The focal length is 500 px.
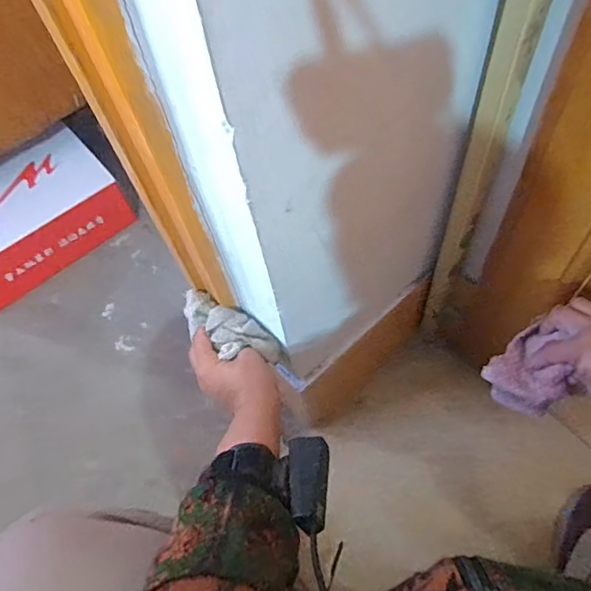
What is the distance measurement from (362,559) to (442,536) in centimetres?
12.4

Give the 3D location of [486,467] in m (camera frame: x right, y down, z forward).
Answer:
(0.303, 0.267, 0.809)

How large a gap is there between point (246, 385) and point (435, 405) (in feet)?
1.48

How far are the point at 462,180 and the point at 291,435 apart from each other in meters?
0.49

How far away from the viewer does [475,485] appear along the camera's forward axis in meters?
0.81

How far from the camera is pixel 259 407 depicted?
0.50 m

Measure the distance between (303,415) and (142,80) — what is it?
2.104ft

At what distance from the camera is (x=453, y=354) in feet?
2.80

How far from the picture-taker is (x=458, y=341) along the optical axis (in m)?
0.81

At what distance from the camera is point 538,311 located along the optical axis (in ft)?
2.13

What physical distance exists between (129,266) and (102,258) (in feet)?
0.19

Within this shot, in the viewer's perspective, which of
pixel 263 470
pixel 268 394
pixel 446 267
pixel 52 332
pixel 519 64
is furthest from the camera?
pixel 52 332

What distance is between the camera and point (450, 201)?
568 millimetres

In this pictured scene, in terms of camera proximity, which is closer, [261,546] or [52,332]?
[261,546]

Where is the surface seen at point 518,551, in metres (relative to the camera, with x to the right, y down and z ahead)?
(0.327, 0.368, 0.759)

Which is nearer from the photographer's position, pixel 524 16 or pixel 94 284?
pixel 524 16

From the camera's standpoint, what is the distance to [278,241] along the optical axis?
389mm

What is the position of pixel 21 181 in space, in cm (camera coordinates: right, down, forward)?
(-52.6, -22.5, 99.7)

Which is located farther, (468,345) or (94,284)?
(94,284)

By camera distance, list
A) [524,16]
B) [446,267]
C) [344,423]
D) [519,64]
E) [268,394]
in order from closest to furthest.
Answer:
[524,16] → [519,64] → [268,394] → [446,267] → [344,423]

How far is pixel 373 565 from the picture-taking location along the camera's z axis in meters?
0.78

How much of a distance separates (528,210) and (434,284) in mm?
249

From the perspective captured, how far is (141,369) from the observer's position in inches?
36.61
